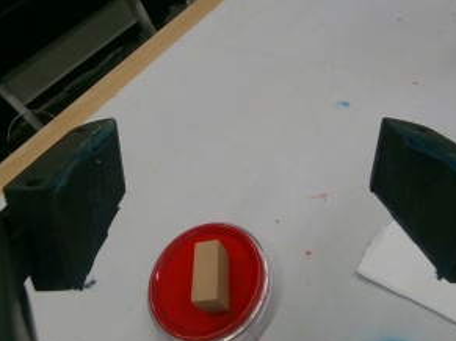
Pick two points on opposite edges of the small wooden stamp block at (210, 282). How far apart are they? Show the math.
Actual span ≈ 3.9 cm
Endpoints: (210, 240), (210, 312)
Apparent span = 312 - 240 = 72 px
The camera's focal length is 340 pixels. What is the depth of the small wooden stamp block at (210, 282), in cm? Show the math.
Depth = focal length × actual span / apparent span = 340 × 3.9 / 72 = 18.4 cm
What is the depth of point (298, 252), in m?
0.219
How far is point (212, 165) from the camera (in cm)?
29.4
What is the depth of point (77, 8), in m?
1.533
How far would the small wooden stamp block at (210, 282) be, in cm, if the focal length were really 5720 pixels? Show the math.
Depth = focal length × actual span / apparent span = 5720 × 3.9 / 72 = 309.8 cm
